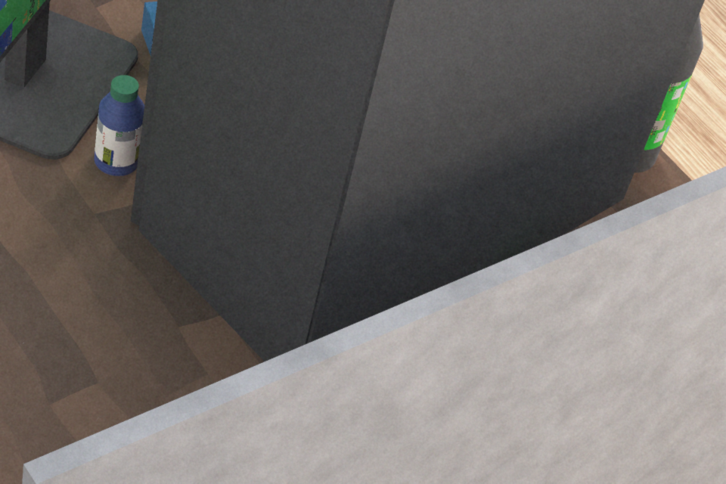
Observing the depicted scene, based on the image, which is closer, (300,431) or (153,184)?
(300,431)

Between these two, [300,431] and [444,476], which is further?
[444,476]

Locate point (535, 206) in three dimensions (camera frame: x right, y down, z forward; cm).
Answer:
(19.0, -3.9, 202.5)

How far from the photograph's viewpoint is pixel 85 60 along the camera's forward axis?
2.178 metres

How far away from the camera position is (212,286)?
6.413 ft

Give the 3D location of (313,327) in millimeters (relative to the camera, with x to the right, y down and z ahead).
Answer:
(-49, 86, 1838)

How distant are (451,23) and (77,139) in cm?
62.7

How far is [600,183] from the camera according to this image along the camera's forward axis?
211.1cm

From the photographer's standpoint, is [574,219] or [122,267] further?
[574,219]

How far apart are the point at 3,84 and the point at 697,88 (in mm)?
1733

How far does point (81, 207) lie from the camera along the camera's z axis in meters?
2.035

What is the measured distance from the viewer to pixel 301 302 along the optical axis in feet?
6.001

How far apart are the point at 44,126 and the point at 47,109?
2.8 centimetres

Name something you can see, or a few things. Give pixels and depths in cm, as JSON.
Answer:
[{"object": "bottle", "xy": [119, 128], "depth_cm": 202.0}]

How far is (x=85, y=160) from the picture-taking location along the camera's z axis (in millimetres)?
2084

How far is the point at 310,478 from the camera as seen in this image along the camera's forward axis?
1600 mm

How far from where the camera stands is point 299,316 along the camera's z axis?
1.843 meters

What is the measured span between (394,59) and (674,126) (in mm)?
1908
